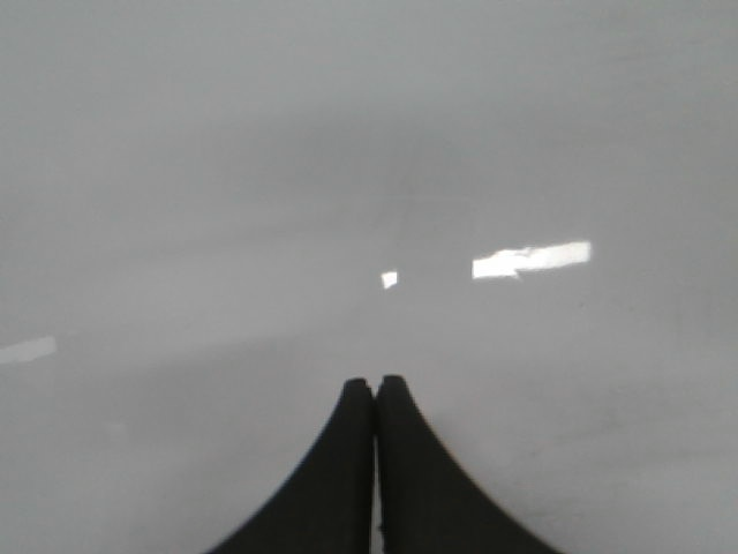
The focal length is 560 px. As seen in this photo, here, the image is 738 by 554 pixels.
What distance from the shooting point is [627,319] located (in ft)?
0.54

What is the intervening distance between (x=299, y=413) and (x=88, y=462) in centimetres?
7.4

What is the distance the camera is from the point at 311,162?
7.10 inches

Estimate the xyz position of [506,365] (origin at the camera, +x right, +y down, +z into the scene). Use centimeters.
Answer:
(4.0, 3.0, 16.9)

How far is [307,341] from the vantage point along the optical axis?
0.18m

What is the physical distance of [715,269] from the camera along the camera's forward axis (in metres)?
0.16

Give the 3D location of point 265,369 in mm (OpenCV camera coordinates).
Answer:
(-34, 33, 178)

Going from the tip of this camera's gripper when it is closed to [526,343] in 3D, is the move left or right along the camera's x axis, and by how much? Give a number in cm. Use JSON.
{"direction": "right", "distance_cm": 4.5}

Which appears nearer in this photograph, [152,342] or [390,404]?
[390,404]

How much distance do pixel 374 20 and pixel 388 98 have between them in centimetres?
2.6

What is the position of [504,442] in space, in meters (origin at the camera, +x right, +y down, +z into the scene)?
(0.040, 0.054, 0.171)

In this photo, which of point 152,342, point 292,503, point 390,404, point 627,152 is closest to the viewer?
point 292,503

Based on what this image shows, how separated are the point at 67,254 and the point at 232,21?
0.10 meters

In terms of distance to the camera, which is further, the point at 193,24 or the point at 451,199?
the point at 193,24

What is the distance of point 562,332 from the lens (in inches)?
6.55

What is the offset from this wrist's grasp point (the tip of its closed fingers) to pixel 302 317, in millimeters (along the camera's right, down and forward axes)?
(-23, -15, 58)

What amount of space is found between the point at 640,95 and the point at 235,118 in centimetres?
12.4

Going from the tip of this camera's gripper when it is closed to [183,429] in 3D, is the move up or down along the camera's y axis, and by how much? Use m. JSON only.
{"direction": "down", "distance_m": 0.021}

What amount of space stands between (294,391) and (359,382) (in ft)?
0.24

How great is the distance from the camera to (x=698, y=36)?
0.528 feet

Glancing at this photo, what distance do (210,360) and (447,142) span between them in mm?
101

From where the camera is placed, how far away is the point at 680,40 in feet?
0.53

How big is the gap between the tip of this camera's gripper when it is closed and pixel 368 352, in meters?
0.06

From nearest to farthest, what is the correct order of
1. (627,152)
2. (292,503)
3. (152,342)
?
1. (292,503)
2. (627,152)
3. (152,342)

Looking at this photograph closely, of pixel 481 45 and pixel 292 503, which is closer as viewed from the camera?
pixel 292 503

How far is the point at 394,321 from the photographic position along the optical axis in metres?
0.17

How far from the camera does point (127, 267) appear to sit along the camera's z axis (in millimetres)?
189
